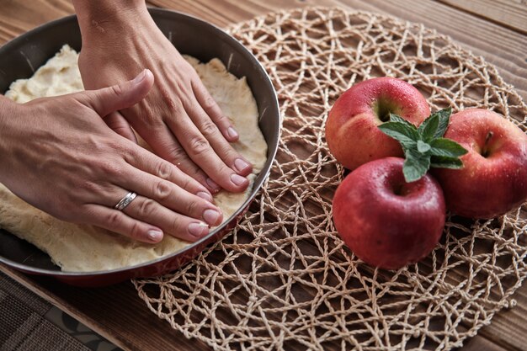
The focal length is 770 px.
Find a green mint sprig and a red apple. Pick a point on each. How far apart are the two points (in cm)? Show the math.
Green mint sprig: pixel (424, 144), depth ≈ 52.3 cm
Red apple: pixel (388, 214), depth ≈ 49.8 cm
Difference in the image plane ≈ 5.5 cm
Depth difference = 52.3 - 49.8 = 2.5 cm
Distance = sqrt(difference in the image plane^2 + depth difference^2) = sqrt(5.5^2 + 2.5^2) = 6.0 cm
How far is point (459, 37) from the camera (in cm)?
69.4
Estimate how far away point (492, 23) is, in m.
0.706
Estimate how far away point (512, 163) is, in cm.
52.5
